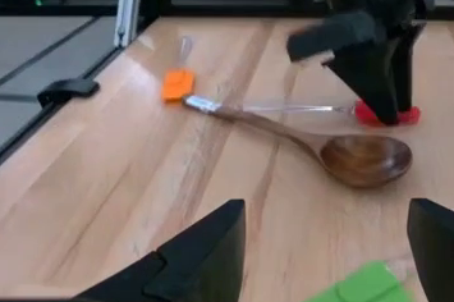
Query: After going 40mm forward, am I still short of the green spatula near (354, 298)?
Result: yes
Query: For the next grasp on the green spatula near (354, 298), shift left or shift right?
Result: right
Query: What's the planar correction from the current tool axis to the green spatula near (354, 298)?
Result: right 27mm and down 101mm
